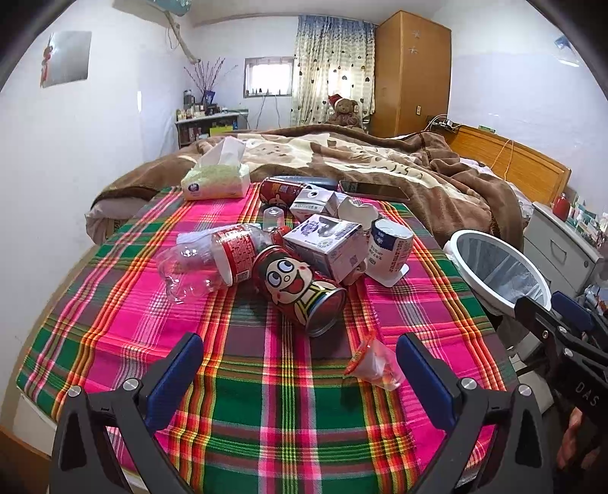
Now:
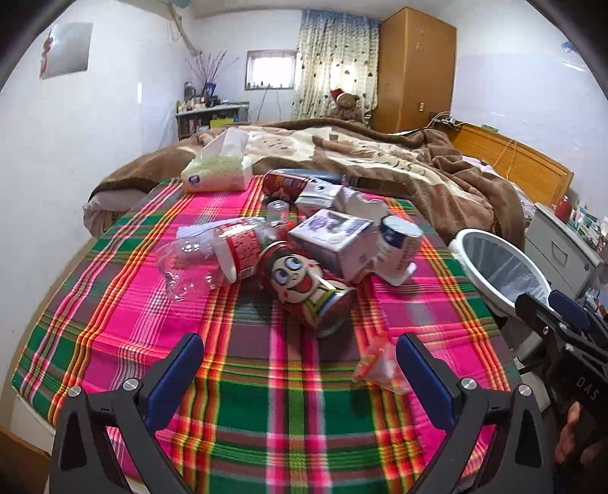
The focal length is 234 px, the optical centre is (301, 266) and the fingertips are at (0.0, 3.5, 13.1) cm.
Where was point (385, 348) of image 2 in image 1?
[372, 345]
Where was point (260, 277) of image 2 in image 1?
[255, 280]
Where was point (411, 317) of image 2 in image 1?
[404, 316]
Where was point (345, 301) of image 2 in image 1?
[336, 301]
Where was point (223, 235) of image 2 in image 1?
[220, 240]
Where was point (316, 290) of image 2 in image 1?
[306, 291]
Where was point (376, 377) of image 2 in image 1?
[366, 374]
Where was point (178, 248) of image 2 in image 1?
[177, 253]
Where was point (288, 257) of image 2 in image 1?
[281, 260]
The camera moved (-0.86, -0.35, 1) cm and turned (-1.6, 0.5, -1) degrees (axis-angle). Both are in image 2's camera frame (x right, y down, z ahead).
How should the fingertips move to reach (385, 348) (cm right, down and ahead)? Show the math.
In image 1: (372, 345)
Lens distortion: too large to triangulate
Depth ≈ 14.2 cm
Right of the camera ≈ 5.6 cm
Down from the camera ≈ 5.4 cm
Offset = (right, down, depth) - fingertips = (5.6, 5.4, 14.2) - (0.0, 3.5, 13.1) = (5.6, 1.9, 1.1) cm
Would closing now pinch that exact spot? no
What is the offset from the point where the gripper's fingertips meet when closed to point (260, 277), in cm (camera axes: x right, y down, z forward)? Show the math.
In image 1: (255, 280)
Lens distortion: small
Without the rotation = (255, 280) rotated by (1.6, -0.5, 1) degrees = (253, 273)
Shift in x = 253 - 260 = -7 px, too small to triangulate
Depth ≈ 21.0 cm
Right of the camera = (x - centre x) × depth / focal length = (260 - 301) × 21.0 / 234 = -3.7 cm
Down from the camera = (y - centre y) × depth / focal length = (277 - 266) × 21.0 / 234 = 1.0 cm
Offset = (right, down, depth) - fingertips = (-3.7, 1.0, 21.0) - (0.0, 3.5, 13.1) = (-3.7, -2.5, 7.9) cm
Would closing now pinch that exact spot? no
